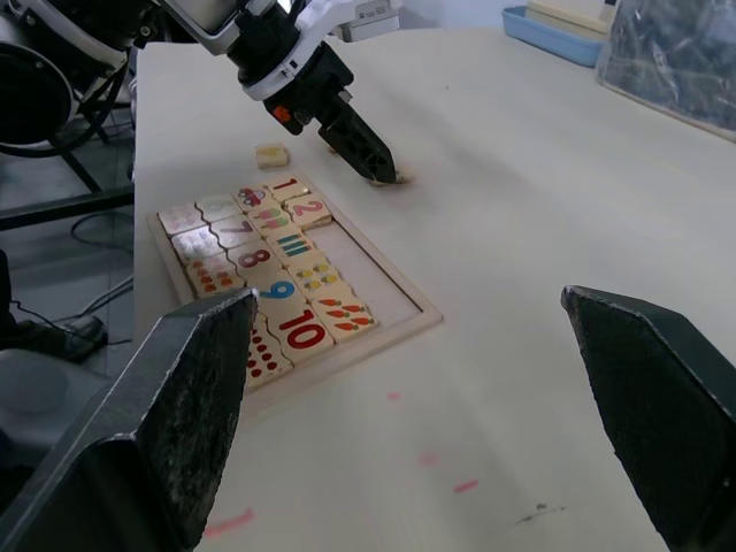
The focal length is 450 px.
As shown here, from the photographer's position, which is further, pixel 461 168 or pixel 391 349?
pixel 461 168

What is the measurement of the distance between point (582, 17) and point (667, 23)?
7.56 inches

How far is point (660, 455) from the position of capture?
0.230 ft

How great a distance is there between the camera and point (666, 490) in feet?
0.226

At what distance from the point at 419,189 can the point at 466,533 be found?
26.8cm

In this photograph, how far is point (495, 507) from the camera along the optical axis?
18.7 cm

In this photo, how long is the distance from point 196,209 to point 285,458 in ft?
0.711

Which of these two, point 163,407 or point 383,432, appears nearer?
point 163,407

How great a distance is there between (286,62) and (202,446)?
27.0cm

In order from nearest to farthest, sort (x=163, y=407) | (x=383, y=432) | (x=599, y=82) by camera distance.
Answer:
(x=163, y=407), (x=383, y=432), (x=599, y=82)

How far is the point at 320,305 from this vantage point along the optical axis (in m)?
0.268

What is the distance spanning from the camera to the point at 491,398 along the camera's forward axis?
0.227 metres

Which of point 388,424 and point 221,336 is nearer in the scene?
point 221,336

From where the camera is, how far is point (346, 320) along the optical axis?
0.259 metres

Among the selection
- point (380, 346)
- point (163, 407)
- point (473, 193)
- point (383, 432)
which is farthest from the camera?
point (473, 193)

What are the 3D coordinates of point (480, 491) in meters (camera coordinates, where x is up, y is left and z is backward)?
(-0.093, -0.048, -0.192)

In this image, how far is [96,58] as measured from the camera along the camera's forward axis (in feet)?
0.935

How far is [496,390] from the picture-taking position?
0.758ft

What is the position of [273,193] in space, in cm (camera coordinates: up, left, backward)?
(6.4, 7.5, -35.9)

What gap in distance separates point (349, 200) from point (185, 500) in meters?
0.315

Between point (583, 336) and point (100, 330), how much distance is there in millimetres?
1345

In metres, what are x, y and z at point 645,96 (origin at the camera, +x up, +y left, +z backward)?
(0.215, -0.335, -0.541)

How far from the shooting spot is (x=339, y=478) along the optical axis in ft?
0.638
